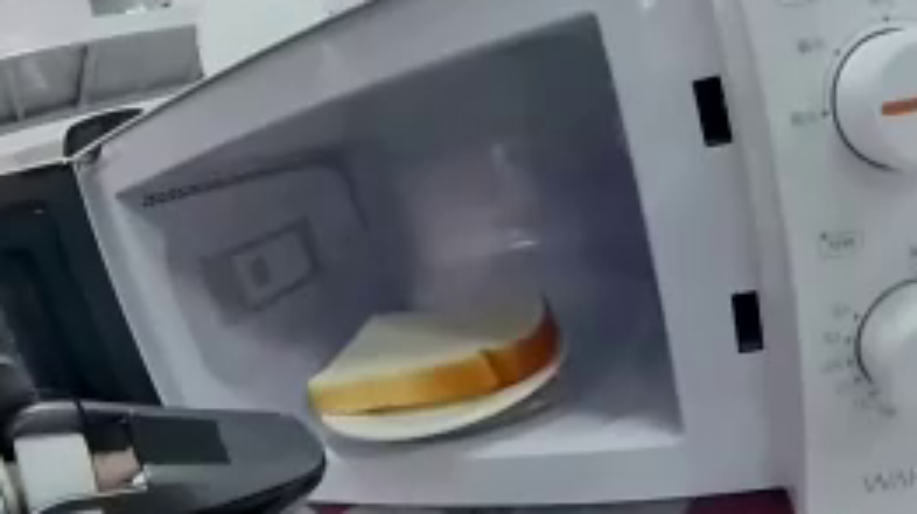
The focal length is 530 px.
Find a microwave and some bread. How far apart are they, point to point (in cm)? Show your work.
Microwave: pixel (719, 117), depth ~ 16.8 cm
Bread: pixel (456, 354), depth ~ 26.4 cm
Difference across the image ~ 13.5 cm
Depth difference = 26.4 - 16.8 = 9.6 cm
Total distance = sqrt(difference across the image**2 + depth difference**2) = sqrt(13.5**2 + 9.6**2) = 16.6 cm
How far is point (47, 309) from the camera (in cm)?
23.7
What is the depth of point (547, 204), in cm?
46.6
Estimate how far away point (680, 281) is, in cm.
18.8
